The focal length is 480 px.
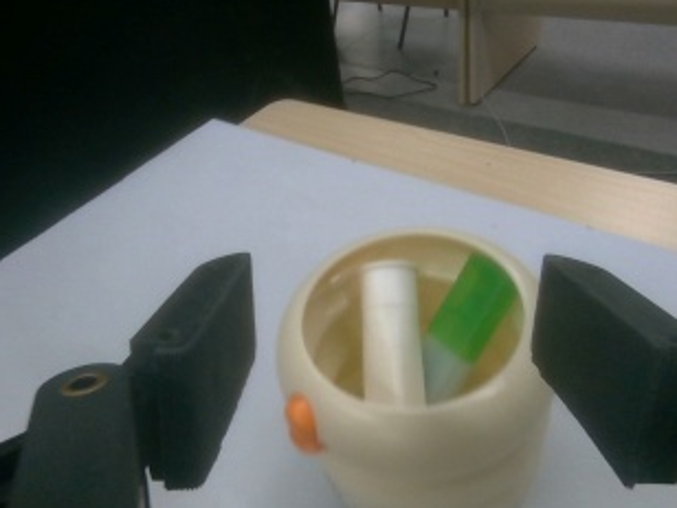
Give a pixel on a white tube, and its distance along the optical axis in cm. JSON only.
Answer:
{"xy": [392, 328], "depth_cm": 18.4}

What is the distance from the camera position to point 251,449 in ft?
0.809

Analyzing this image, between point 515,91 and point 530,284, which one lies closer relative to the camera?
point 530,284

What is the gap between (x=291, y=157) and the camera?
1.460 feet

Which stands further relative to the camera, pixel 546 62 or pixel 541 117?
pixel 546 62

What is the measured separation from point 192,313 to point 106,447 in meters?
0.026

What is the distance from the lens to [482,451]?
0.474ft

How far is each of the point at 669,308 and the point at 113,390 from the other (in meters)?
0.291

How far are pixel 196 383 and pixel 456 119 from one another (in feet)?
5.859

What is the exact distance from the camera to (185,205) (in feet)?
1.371

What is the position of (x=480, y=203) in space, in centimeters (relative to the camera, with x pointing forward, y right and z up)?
(35.1, 10.5, 3.7)

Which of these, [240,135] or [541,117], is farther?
[541,117]

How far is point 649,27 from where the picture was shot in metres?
1.964

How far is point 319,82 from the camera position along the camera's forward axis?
46.98 inches

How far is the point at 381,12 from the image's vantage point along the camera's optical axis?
262.2cm

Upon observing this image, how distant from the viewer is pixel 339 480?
17.4cm

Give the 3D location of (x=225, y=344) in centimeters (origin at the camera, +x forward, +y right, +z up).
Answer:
(8.2, -1.9, -1.6)
